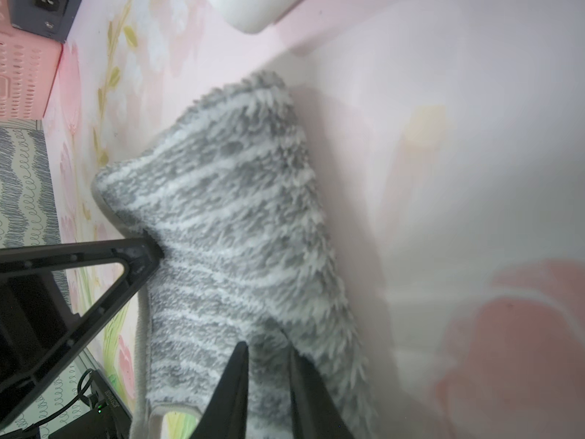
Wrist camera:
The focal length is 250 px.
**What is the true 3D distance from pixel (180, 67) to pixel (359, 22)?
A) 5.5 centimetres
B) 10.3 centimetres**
B)

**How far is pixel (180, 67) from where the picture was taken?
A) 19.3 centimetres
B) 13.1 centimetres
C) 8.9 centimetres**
B)

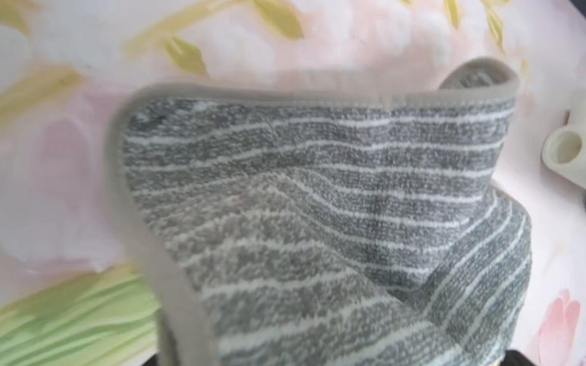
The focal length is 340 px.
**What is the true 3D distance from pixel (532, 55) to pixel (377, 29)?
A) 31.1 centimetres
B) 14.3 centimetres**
B)

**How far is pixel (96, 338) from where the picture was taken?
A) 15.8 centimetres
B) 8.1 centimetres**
A)

